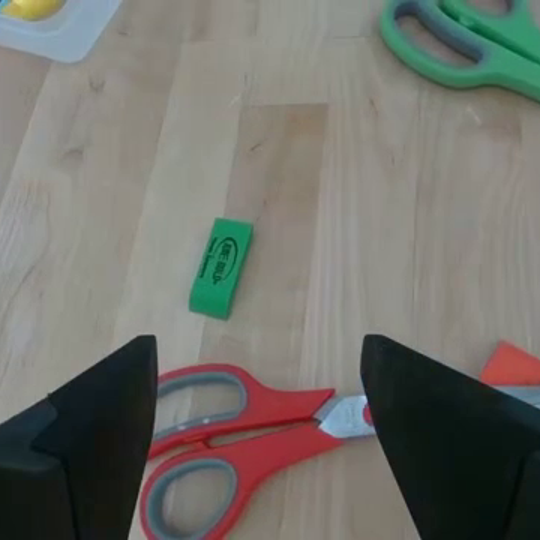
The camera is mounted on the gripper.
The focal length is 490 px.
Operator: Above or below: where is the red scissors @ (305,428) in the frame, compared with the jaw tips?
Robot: below
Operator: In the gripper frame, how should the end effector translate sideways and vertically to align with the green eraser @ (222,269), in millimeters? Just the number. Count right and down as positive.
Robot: -8, 22
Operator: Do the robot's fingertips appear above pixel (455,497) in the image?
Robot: yes
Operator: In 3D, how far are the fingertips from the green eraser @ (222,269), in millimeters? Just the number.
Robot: 127
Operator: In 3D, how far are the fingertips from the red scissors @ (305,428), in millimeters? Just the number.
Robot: 99
